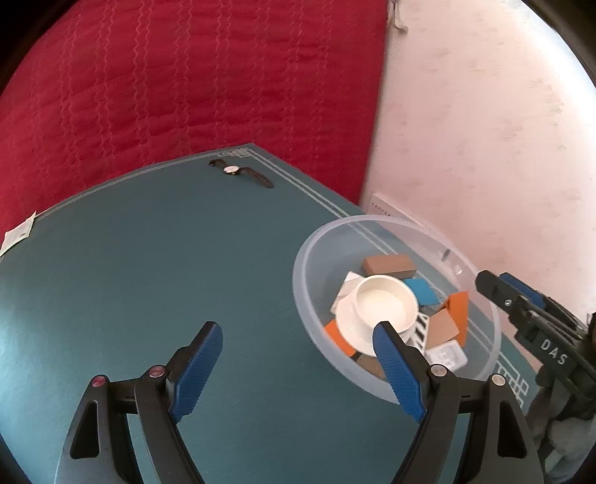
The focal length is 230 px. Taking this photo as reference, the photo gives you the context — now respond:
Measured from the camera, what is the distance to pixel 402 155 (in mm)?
735

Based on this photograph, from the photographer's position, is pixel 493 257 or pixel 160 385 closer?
pixel 160 385

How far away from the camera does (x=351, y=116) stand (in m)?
0.676

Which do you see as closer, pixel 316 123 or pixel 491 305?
pixel 491 305

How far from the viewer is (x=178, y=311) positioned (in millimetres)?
189

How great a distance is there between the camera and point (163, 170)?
1.359 feet

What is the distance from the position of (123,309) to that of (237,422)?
0.508ft

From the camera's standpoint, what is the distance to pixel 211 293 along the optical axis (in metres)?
0.210

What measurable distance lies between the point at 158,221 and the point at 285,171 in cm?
26.1

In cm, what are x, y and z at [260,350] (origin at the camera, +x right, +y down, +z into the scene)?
(-3.1, 7.1, 17.6)

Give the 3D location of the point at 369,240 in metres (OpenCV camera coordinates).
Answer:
(0.087, -0.028, 0.279)

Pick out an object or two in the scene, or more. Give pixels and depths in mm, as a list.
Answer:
- watch [237, 171]: 403 mm

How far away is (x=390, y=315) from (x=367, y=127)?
83.6cm

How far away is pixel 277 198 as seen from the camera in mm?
351

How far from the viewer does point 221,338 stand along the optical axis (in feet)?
0.350

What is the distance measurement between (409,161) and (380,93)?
1.001 feet

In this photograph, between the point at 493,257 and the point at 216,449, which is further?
the point at 493,257

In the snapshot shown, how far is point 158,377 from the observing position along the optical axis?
2.48 inches
